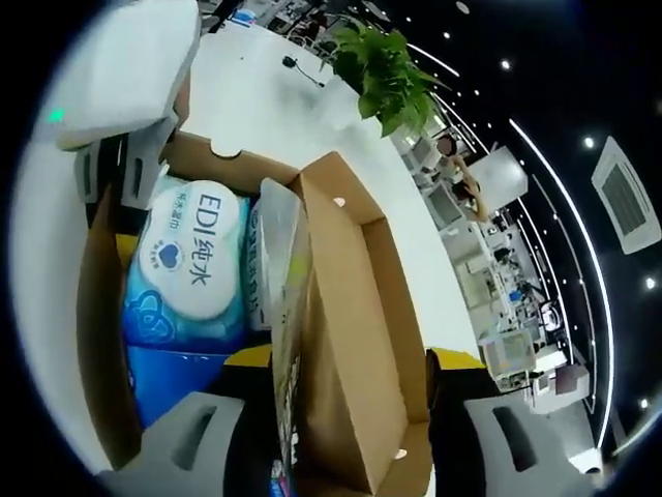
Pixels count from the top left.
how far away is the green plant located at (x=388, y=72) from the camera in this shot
37.5 centimetres
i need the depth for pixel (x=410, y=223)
59.8 centimetres
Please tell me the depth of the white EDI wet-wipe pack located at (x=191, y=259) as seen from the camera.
11.7 centimetres
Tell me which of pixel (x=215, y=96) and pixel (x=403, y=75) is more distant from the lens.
Pixel (x=403, y=75)
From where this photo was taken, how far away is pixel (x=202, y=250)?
12.5 centimetres
